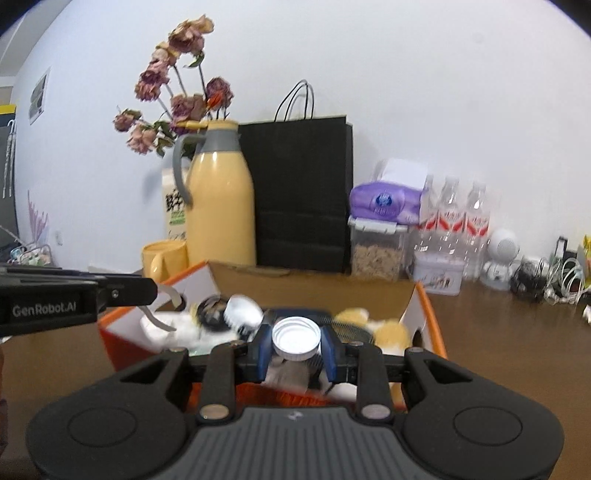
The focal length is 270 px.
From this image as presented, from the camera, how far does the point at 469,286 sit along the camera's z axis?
51.1 cm

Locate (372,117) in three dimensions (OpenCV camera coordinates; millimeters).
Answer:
(174, -338, 542)

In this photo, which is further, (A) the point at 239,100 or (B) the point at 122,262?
(B) the point at 122,262

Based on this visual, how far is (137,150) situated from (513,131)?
0.870 m

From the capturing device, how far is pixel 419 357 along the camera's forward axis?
0.274ft

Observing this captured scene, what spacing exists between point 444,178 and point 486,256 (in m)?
0.201

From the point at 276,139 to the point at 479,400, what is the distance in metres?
0.575

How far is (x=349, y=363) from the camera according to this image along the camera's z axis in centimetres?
9.5

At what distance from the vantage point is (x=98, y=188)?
916mm

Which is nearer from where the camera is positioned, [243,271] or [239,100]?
[243,271]

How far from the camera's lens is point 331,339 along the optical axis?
0.378 feet

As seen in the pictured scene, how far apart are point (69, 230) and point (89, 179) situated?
1.251 feet

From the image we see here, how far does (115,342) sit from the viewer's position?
0.722 ft

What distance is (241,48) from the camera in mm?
571

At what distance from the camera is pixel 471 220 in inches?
19.53

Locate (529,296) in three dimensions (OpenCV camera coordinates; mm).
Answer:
(521, 66, 446)

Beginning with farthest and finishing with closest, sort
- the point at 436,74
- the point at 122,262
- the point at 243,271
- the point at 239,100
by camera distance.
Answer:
the point at 122,262 > the point at 239,100 > the point at 436,74 > the point at 243,271
